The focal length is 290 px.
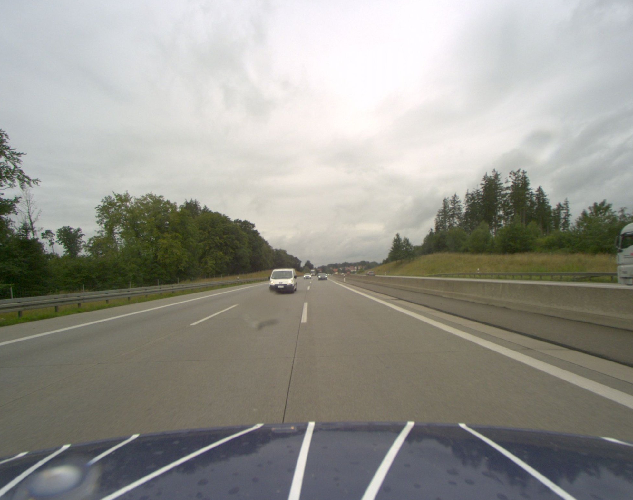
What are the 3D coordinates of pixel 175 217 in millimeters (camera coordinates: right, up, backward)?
(-28303, 6242, -59213)

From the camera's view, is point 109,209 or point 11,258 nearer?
point 11,258

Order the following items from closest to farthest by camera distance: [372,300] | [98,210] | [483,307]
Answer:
1. [483,307]
2. [372,300]
3. [98,210]

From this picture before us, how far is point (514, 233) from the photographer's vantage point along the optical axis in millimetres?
56834

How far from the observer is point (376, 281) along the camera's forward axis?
31259 millimetres

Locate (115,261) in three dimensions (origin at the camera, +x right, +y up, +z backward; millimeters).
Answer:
(-30151, -1798, -43607)

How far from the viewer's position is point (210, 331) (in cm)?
851

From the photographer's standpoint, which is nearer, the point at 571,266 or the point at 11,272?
the point at 571,266

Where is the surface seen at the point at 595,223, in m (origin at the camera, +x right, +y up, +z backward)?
(37.84, 3.45, -40.85)

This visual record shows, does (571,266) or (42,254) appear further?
(42,254)

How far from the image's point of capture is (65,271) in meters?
40.0

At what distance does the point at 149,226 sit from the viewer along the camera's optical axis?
52.9 metres

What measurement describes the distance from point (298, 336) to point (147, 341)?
399 centimetres

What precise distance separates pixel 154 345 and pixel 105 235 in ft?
197

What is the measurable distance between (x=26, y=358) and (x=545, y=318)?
1322 centimetres

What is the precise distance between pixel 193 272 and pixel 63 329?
60.6 metres

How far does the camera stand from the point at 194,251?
6319cm

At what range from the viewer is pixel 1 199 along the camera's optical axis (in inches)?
1408

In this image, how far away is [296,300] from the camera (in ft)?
56.1

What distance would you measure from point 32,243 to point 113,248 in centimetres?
1390

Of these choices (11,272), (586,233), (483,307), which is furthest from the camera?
(586,233)

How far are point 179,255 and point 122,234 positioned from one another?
9.61 m

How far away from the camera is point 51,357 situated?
6098mm
